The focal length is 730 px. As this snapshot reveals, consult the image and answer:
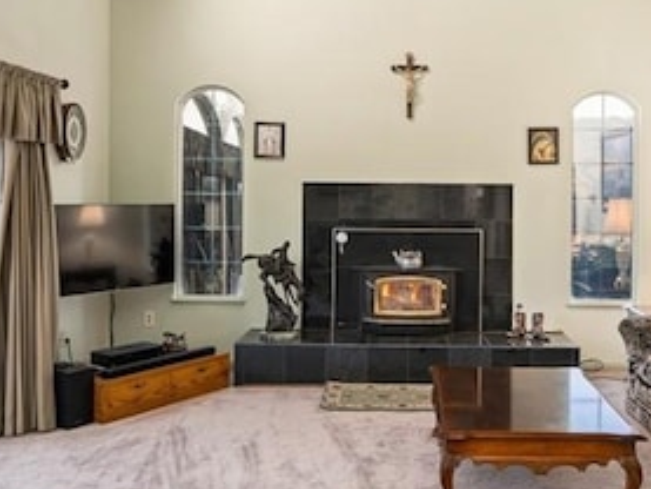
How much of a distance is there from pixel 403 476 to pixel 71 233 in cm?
281

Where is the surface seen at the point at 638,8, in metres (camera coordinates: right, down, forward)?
(2.68, -2.02, 5.85)

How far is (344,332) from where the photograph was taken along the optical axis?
242 inches

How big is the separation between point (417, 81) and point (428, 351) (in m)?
2.24

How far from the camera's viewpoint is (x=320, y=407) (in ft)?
17.3

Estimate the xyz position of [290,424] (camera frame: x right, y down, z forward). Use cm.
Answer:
(-20, 113, 495)

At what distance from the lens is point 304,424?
493cm

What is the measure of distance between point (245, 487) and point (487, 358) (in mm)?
2422

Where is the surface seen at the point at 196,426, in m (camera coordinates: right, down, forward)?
(-0.79, 1.13, 4.97)

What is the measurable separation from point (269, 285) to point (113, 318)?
1.40 metres

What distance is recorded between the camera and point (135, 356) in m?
5.47

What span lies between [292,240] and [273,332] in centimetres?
78

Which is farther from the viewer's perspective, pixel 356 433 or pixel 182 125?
pixel 182 125

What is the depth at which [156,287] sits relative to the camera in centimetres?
649

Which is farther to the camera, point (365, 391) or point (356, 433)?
point (365, 391)

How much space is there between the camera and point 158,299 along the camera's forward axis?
6.51 metres

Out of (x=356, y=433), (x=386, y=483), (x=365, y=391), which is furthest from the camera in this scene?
(x=365, y=391)

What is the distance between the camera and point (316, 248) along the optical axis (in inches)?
249

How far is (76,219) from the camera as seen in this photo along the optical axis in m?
5.33

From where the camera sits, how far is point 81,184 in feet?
19.6

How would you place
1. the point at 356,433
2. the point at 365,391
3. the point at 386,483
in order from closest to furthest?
the point at 386,483
the point at 356,433
the point at 365,391

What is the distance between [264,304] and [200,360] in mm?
897
